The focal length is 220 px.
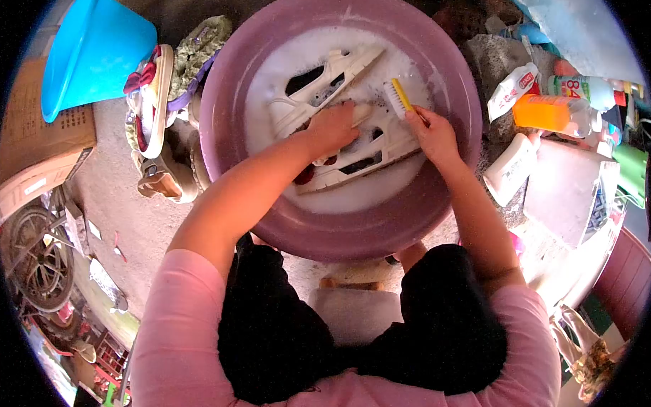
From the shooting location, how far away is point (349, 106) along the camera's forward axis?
1.139ft

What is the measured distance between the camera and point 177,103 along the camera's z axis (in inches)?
12.57

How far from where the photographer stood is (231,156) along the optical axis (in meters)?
0.35

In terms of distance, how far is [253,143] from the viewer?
0.38 metres

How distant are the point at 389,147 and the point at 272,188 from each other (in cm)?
22.8

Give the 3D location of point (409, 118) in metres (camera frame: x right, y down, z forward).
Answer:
(0.133, -0.134, 0.309)

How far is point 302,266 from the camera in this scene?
0.59m

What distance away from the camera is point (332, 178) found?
0.39 metres

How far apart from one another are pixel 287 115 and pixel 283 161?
130 millimetres

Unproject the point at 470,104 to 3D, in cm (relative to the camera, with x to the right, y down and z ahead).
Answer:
(24.2, -16.2, 27.8)

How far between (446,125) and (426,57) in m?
0.13

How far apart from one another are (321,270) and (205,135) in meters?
0.46

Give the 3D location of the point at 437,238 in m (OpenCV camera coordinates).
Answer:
(0.324, 0.105, 0.571)

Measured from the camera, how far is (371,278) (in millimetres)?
605

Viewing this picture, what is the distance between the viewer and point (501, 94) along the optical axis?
0.746 feet

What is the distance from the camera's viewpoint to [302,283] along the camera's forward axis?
619mm
